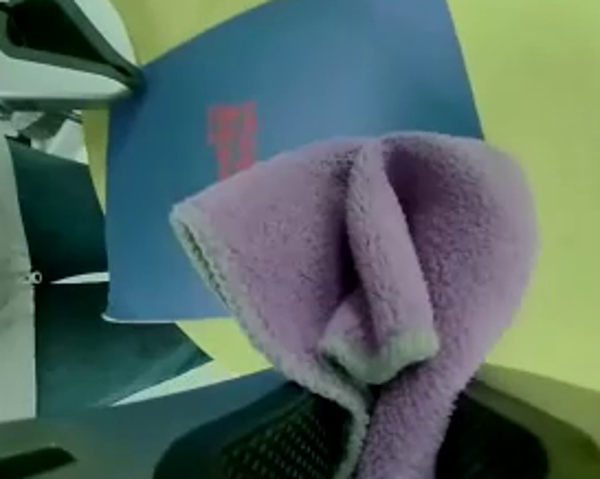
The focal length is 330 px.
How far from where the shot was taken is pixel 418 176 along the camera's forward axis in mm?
93

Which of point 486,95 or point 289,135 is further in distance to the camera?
point 289,135

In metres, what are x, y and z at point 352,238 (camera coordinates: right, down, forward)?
(0.014, 0.000, 0.091)

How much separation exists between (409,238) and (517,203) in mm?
34

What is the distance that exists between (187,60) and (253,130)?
0.070 metres

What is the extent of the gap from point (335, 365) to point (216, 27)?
0.599ft

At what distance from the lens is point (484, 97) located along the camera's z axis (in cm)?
10.9

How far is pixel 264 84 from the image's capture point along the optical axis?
153mm

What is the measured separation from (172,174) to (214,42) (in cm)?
7.6

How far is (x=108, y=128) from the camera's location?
8.09 inches

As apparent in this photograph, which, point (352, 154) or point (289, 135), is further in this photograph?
point (289, 135)

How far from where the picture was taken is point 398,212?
0.298 ft

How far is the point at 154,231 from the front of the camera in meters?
0.186

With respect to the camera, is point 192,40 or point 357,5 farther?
point 192,40

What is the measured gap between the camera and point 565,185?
0.097m

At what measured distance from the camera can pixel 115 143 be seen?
202 millimetres

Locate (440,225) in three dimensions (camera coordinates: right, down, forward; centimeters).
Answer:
(3.9, -0.3, 8.8)
